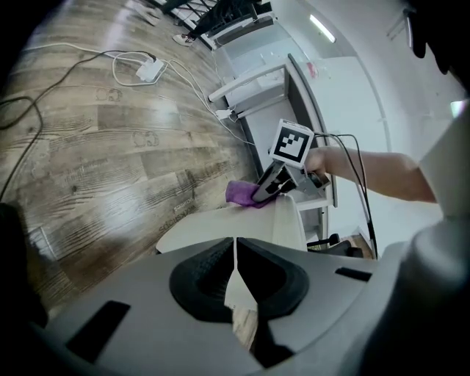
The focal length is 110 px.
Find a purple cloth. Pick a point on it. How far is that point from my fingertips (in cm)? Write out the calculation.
Where the fingertips would meet: pixel (242, 235), depth ≈ 11.0 cm
Purple cloth: pixel (239, 192), depth ≈ 28.6 cm
Ahead = object depth - fingertip depth = 28.6 - 11.0 = 17.6 cm
Right of the fingertips ≈ 0.3 cm
Down from the fingertips ≈ -3.0 cm
Total distance = √(ahead² + right² + down²) = √(17.6² + 0.3² + (-3.0)²) = 17.9 cm
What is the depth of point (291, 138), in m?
0.17
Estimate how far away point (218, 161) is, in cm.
75.0
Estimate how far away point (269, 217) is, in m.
0.21
